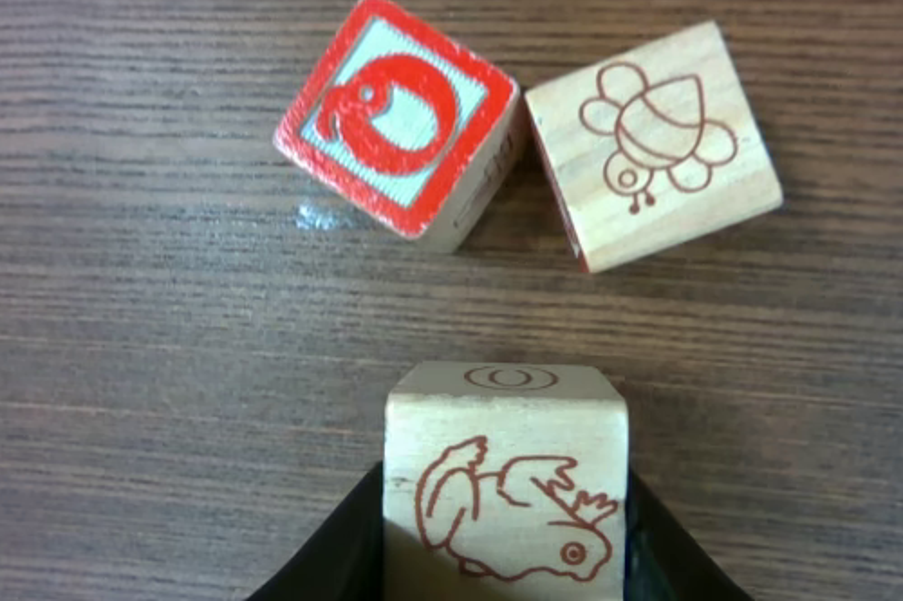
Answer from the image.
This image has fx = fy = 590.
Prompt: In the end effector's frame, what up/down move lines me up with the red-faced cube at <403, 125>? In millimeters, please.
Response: up: 54 mm

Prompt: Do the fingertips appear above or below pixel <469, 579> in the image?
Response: above

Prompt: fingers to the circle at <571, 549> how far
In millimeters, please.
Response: 23 mm

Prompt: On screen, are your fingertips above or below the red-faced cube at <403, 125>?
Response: below

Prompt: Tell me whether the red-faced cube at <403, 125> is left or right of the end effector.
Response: left

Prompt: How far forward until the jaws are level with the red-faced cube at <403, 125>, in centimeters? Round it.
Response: 2 cm

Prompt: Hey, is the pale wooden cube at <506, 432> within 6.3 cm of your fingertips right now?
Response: yep

